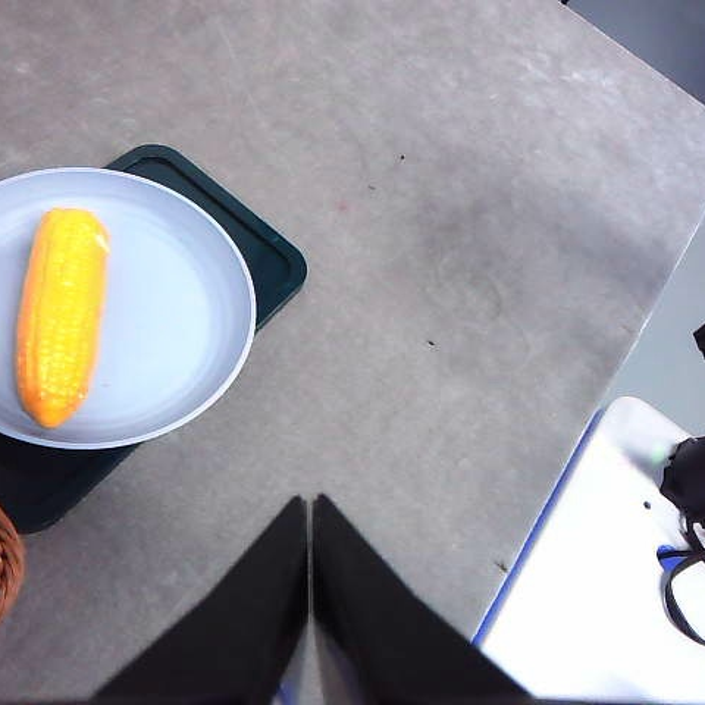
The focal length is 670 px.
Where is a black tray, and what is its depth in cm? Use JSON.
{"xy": [37, 483], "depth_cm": 37.6}
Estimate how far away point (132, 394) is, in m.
0.41
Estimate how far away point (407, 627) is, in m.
0.08
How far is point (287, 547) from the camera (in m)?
0.10
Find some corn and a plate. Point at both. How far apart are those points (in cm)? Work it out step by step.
Corn: at (66, 279), depth ≈ 39.3 cm
Plate: at (179, 309), depth ≈ 45.2 cm
Difference across the image ≈ 5.6 cm
Depth difference = 45.2 − 39.3 = 5.9 cm
Distance = √(difference across the image² + depth difference²) = √(5.6² + 5.9²) = 8.1 cm
